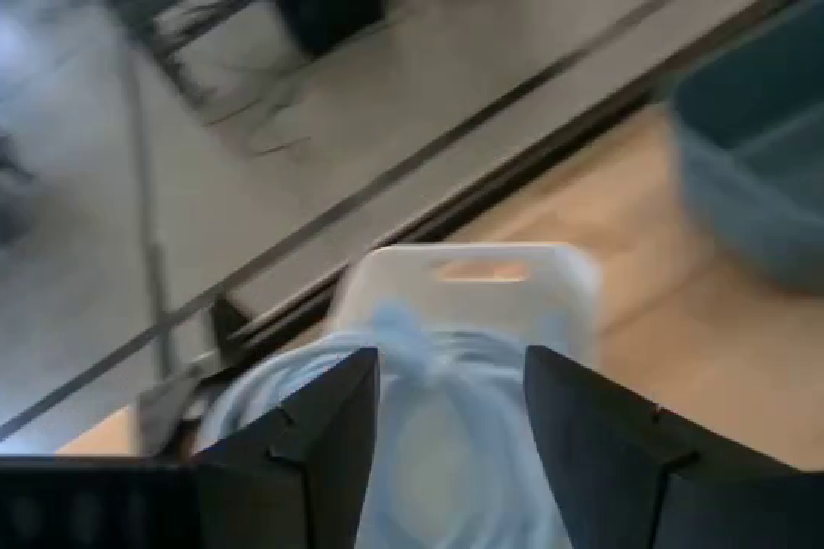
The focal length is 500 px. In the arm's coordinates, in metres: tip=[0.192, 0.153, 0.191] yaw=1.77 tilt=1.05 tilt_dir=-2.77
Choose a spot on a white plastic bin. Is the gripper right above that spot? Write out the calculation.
White plastic bin: pixel (473, 298)
Where the gripper would land: (523, 528)
Gap right in the image ~ -0.010 m
Gap up in the image ~ 0.124 m
Image right, in the arm's axes = (cos(yaw), sin(yaw)) = (cos(1.77), sin(1.77)) = (-0.198, 0.980)
Image up, in the arm's axes = (-sin(yaw), cos(yaw)) = (-0.980, -0.198)
Move = gap right * image right + gap up * image up = -0.010 * (-0.198, 0.980) + 0.124 * (-0.980, -0.198) = (-0.120, -0.034) m
New position = tip + move = (0.192, 0.153) + (-0.120, -0.034) = (0.072, 0.119) m
Length of the move = sqrt((-0.120)**2 + (-0.034)**2) = 0.125 m
Lined up (within 0.02 m)? 0.125 >= 0.02, so no
